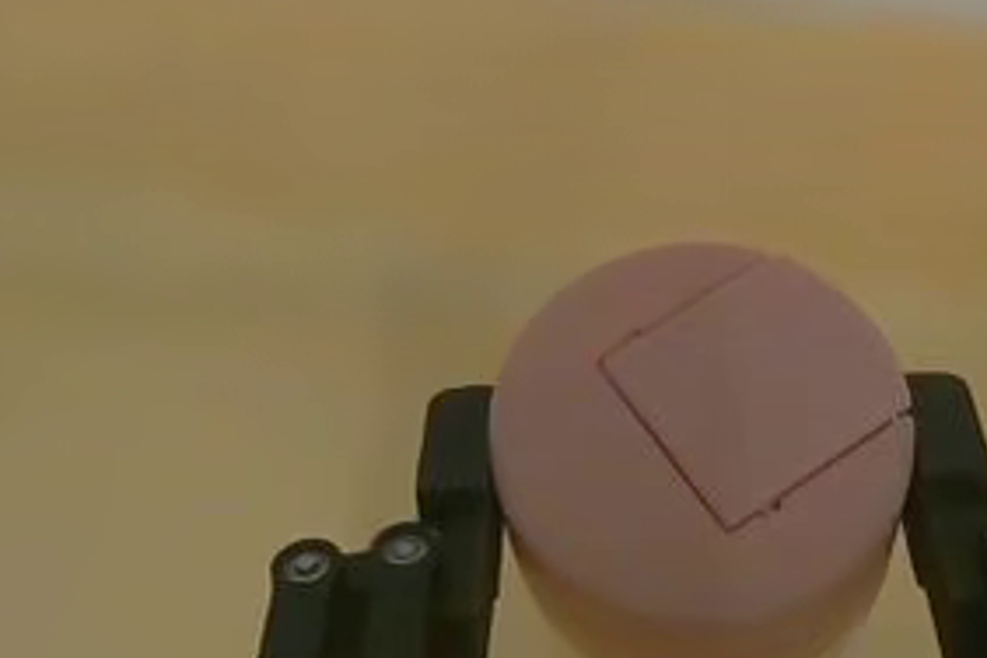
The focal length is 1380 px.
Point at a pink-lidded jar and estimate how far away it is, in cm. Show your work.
Location: (698, 407)
Edges: (498, 483), (908, 483)
Span in pixels = 908 − 498 = 410 px
True span ≈ 4.7 cm
Distance = focal length × true span / span in pixels = 1380 × 4.7 / 410 = 15.8 cm
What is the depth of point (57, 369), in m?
0.301
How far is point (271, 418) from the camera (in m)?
0.298
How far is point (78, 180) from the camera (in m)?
0.323
